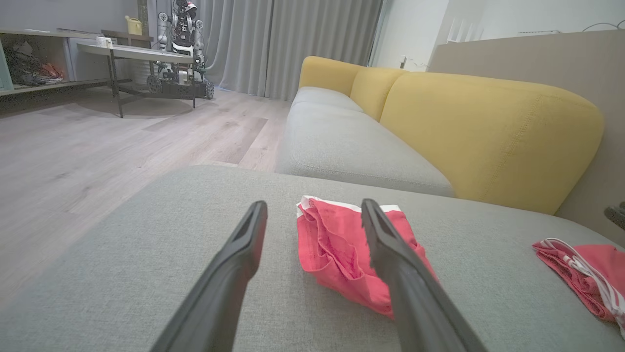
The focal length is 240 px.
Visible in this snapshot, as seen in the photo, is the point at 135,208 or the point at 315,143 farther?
the point at 315,143

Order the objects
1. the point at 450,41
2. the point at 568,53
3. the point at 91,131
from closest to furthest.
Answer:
the point at 568,53, the point at 91,131, the point at 450,41

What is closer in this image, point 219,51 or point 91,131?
point 91,131

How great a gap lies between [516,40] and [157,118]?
229.0 centimetres

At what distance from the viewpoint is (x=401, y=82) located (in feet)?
4.853

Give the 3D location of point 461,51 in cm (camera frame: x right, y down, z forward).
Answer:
(90.3, -82.2, 141.5)

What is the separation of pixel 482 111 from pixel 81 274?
101.1cm

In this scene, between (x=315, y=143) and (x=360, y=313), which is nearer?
(x=360, y=313)

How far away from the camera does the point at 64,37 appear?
1620 millimetres

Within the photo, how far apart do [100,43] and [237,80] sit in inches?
85.65

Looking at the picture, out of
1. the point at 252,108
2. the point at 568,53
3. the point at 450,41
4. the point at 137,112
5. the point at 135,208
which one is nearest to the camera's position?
the point at 135,208

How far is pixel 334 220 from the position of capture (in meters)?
0.271

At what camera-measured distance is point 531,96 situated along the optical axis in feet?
2.078

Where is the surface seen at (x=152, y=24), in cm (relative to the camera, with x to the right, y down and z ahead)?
(-186.0, -188.3, 266.3)

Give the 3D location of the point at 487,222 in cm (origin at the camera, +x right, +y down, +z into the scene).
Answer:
(34.3, 7.1, 46.2)

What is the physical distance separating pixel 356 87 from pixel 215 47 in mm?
2271

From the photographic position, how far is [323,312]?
24.2cm

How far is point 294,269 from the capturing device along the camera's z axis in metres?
0.280

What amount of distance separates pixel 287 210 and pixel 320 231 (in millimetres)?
148

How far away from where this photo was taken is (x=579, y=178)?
69.0cm

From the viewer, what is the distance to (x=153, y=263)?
261mm

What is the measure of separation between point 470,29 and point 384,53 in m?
1.315

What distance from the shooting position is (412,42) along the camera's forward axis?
2071 mm
